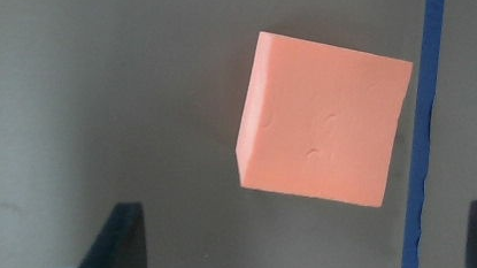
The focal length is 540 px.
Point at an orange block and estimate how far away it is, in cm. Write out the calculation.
Pixel: (323, 102)
Edges: (306, 194), (336, 47)
Apparent size = √((336 - 306)² + (194 - 47)²) = 150 px
True size ≈ 6.1 cm
Depth = focal length · true size / apparent size = 540 · 6.1 / 150 = 22.0 cm
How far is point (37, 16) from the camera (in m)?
0.258
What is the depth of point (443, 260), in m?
0.293
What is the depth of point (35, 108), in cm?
26.3
